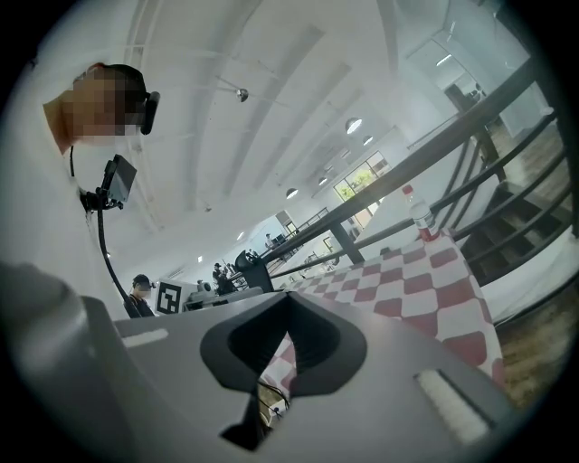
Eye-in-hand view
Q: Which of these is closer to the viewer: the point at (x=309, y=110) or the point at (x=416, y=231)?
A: point at (x=416, y=231)
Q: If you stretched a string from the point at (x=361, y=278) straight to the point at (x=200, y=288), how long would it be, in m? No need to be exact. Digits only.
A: 0.6
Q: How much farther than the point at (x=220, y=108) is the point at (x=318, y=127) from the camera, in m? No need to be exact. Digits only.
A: 2.1
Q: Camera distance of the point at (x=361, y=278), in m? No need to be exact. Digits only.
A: 0.5
